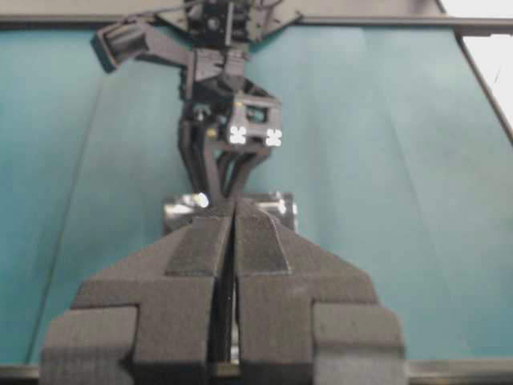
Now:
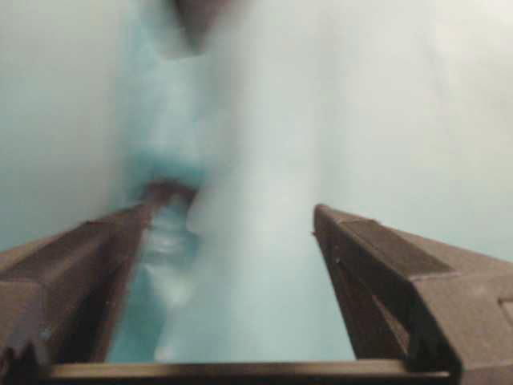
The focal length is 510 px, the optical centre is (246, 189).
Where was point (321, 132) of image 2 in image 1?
[316, 205]
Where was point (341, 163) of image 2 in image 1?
[331, 222]
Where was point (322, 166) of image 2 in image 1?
[319, 226]
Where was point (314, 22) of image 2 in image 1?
[307, 129]
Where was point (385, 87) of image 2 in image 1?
[359, 165]
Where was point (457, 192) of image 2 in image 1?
[410, 229]
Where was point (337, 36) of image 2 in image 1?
[323, 135]
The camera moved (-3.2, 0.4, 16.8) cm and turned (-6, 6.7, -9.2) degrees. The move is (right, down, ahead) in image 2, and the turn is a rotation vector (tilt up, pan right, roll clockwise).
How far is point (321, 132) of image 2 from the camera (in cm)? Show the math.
In image 1: (316, 205)
Lens distortion: small
With the camera's turn undone = (316, 205) rotated by (6, -6.7, 9.2) degrees = (257, 158)
Shift in x = 257 − 321 = -64 px
Pixels from centre = 257 − 246 = 11 px
Depth = (focal length × move right − pixels from centre × move ahead) / shift = (510 × (-3.2) − 11 × 16.8) / (-64) = (-1632 − 184.8) / (-64) = -1816.8 / (-64) = 28.4 cm
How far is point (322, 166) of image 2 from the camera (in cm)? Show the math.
In image 1: (319, 226)
Lens distortion: small
With the camera's turn undone = (319, 226) rotated by (6, -6.7, 9.2) degrees = (256, 179)
Shift in x = 256 − 322 = -66 px
Pixels from centre = 256 − 246 = 10 px
Depth = (focal length × move right − pixels from centre × move ahead) / shift = (510 × (-3.2) − 10 × 16.8) / (-66) = (-1632 − 168) / (-66) = -1800 / (-66) = 27.3 cm
